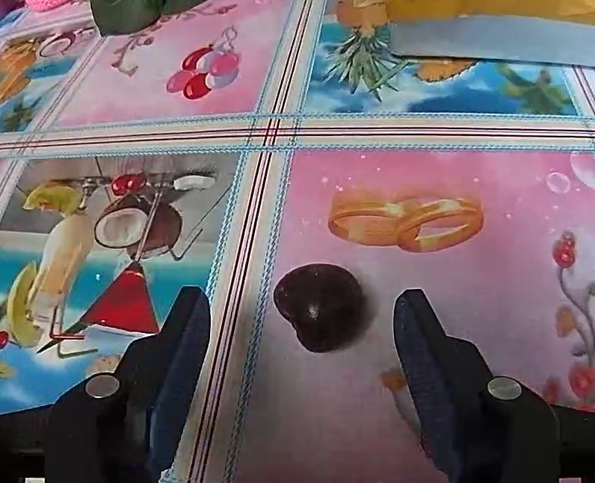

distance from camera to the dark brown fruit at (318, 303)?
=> 12.9 cm
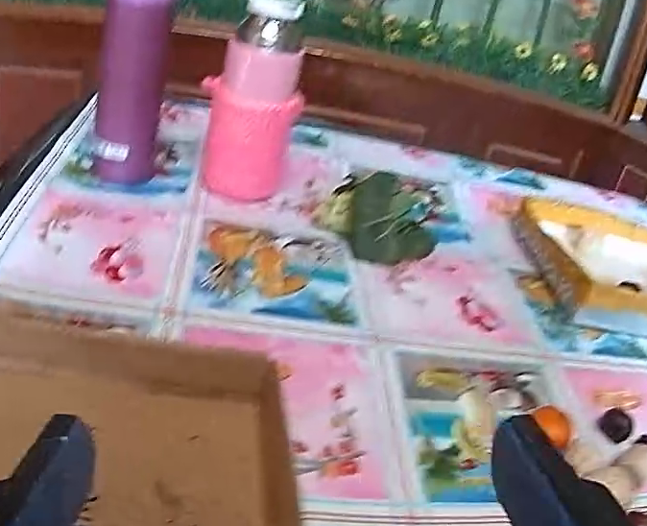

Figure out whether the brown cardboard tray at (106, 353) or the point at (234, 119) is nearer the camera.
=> The brown cardboard tray at (106, 353)
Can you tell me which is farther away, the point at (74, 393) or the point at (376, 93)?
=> The point at (376, 93)
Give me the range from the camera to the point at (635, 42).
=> 142.2 cm
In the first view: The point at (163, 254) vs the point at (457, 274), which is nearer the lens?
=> The point at (457, 274)
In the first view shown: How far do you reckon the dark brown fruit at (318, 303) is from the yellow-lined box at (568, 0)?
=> 16.0 cm
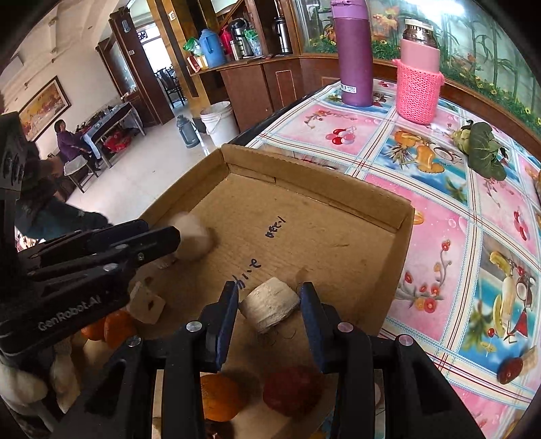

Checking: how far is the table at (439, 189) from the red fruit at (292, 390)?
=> 23.3 cm
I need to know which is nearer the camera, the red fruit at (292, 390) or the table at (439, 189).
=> The red fruit
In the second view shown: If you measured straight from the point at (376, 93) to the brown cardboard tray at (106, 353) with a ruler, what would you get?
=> 120.0 cm
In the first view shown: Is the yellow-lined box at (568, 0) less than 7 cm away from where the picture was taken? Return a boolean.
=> False
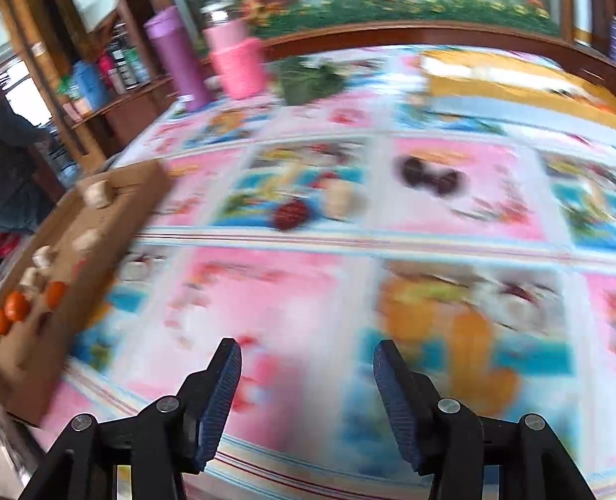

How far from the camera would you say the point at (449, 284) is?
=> 16.7 cm
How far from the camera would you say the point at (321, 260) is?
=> 20.1 cm
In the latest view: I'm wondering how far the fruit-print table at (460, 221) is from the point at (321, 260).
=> 10.2 cm
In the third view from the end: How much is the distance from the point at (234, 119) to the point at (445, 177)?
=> 29.2 cm
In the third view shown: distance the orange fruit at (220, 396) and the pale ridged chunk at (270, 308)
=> 6.2 cm
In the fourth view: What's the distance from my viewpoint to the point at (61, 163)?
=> 319.1 cm
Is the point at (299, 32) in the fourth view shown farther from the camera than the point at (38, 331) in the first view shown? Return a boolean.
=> True
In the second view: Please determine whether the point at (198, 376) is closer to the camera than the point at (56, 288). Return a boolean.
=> True
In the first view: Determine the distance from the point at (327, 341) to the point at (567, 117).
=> 14.0 cm
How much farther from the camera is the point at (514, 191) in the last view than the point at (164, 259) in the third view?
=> 3.5 cm
